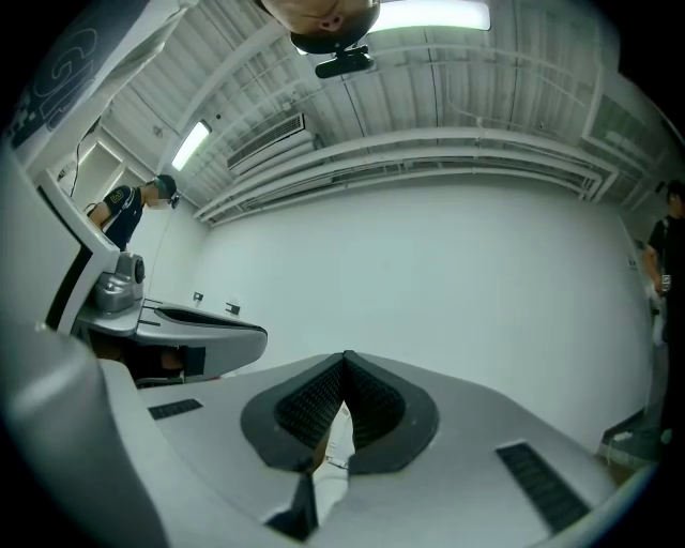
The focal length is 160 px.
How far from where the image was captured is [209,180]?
198.3 cm

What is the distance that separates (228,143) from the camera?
4.855 feet

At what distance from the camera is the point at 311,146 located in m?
1.284

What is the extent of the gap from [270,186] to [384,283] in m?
1.741

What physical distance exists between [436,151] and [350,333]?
160.0cm

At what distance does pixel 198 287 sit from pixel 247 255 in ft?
4.364

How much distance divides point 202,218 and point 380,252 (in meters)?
3.500

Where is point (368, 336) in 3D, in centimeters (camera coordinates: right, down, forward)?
(16.1, 40.8, 100.5)

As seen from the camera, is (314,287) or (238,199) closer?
(314,287)

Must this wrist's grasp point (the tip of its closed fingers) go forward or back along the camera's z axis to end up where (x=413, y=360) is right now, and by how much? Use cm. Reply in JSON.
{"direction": "forward", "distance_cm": 74.3}

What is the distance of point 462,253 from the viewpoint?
3.224 feet

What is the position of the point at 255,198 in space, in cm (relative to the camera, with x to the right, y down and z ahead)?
(-129.0, -109.8, 205.9)

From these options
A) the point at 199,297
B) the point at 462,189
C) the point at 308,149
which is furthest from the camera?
the point at 199,297

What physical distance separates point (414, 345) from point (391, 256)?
0.639 meters

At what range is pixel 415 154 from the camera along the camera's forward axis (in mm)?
1123

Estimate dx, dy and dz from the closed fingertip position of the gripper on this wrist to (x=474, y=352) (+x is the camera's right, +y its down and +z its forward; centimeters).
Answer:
(76.2, 40.3, 62.3)

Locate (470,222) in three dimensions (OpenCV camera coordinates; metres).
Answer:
(0.986, -0.405, 1.043)

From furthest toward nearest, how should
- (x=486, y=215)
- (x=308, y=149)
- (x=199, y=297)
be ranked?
(x=199, y=297) > (x=308, y=149) > (x=486, y=215)

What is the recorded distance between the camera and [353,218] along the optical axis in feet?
4.831

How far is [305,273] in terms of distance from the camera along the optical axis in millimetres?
1408

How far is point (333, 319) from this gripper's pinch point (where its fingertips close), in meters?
1.073

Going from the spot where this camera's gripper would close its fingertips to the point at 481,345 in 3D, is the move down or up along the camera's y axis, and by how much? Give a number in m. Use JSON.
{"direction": "down", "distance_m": 0.363}

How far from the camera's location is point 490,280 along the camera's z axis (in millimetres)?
840

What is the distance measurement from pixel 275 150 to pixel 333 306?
5.518ft

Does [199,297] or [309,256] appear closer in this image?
[309,256]

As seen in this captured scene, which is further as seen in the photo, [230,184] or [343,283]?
[230,184]

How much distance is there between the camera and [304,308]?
1262 millimetres
